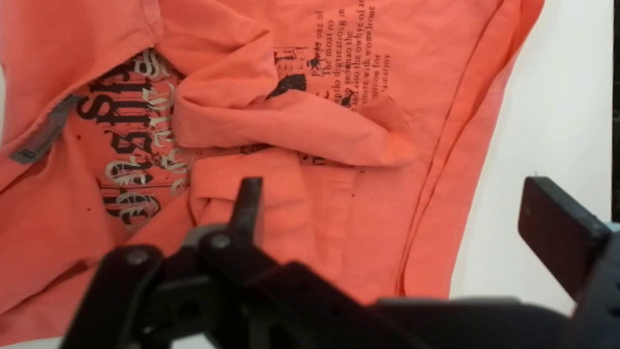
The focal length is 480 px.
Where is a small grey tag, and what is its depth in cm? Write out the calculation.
Location: (37, 144)
Edge pixels: (20, 163), (80, 96)
Span in pixels = √((80 − 20)² + (163 − 96)²) = 90 px
Actual span ≈ 6.1 cm
Distance from the camera = focal length × actual span / span in pixels = 480 × 6.1 / 90 = 32.5 cm
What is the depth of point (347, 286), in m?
0.45
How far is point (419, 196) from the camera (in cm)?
44.1
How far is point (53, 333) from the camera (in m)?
0.37
